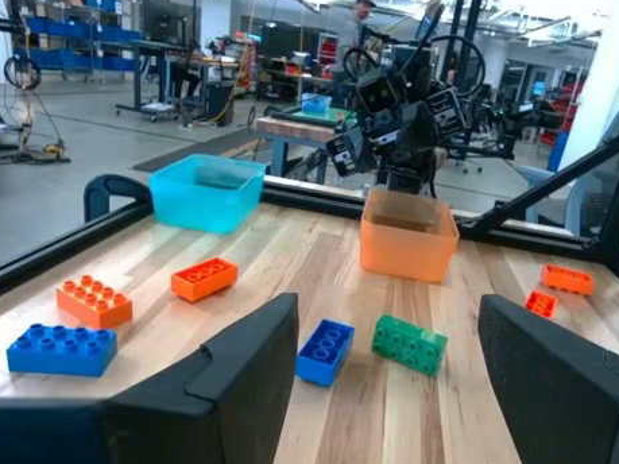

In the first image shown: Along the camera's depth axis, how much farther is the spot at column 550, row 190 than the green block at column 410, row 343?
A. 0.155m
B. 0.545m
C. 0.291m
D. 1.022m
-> C.
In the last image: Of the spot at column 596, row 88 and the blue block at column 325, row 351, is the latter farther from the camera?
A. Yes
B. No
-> B.
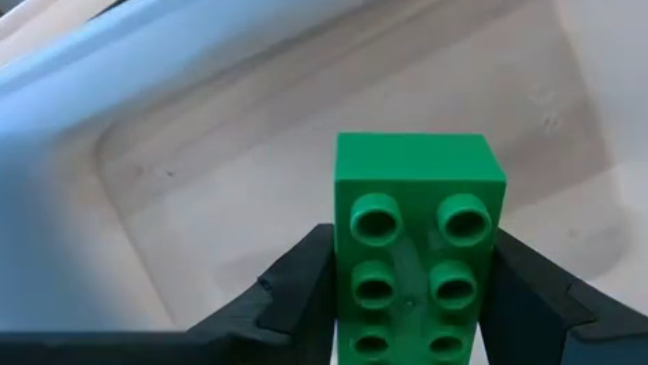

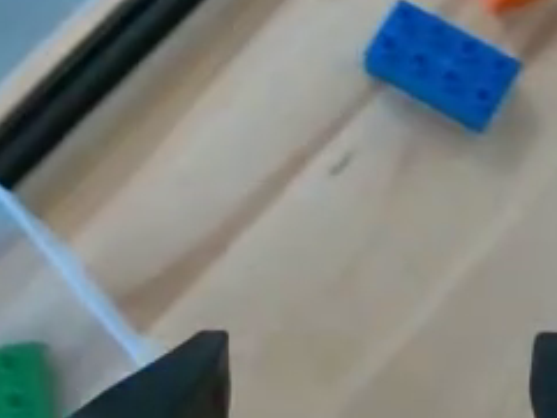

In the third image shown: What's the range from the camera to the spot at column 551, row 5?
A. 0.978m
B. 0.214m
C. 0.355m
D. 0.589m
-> C.
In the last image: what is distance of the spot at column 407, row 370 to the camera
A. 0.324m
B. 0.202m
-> A.
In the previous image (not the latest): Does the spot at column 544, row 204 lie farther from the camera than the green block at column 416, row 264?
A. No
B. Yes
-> B.
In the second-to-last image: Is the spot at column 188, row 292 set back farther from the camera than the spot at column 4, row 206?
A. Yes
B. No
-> A.
